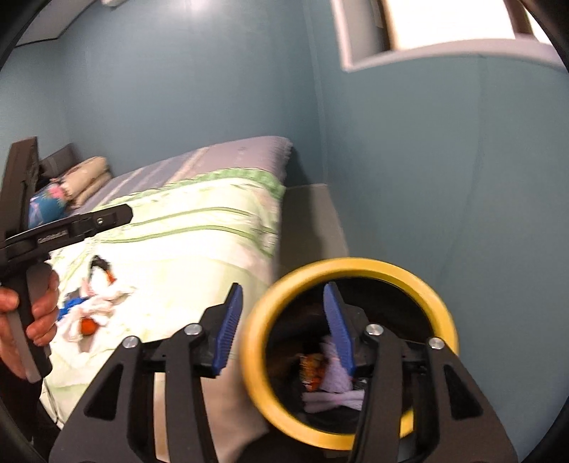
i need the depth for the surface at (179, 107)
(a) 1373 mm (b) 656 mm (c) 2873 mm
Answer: a
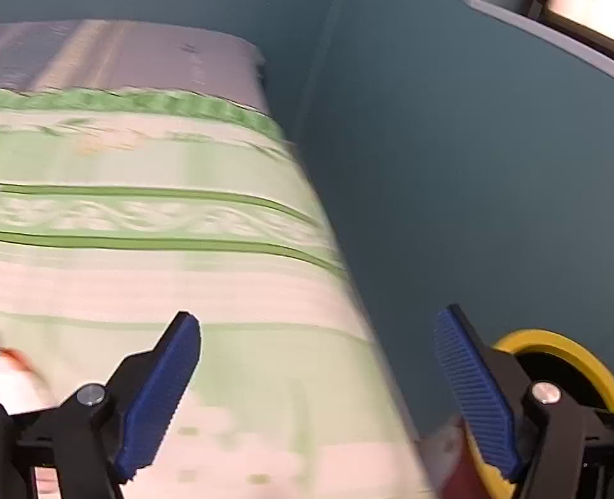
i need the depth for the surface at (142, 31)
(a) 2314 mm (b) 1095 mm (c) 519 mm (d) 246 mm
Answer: b
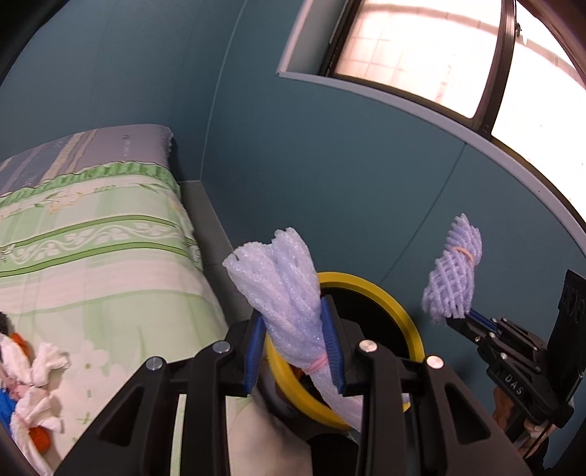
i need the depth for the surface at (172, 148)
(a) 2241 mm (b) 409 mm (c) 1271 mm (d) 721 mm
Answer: c
